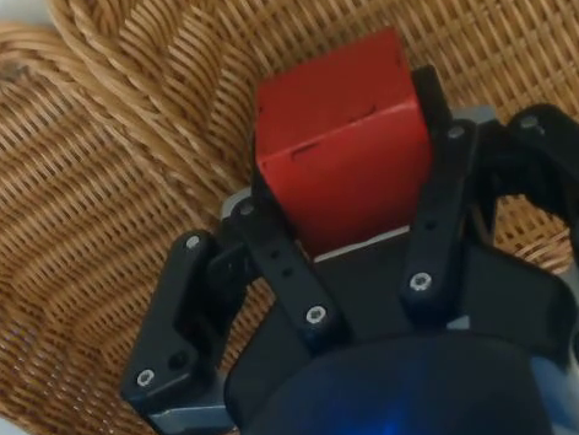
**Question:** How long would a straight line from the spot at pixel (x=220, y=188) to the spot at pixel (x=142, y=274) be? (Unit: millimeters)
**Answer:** about 131 mm

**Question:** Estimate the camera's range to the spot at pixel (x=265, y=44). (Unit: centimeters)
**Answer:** about 32 cm

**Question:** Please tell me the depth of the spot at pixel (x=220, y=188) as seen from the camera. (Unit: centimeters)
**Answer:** about 30 cm

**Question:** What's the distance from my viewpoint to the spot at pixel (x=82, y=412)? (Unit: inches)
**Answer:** about 18 in

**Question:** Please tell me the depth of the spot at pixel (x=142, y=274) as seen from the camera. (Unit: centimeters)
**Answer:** about 41 cm

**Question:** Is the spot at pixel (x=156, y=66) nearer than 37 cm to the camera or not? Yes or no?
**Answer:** yes

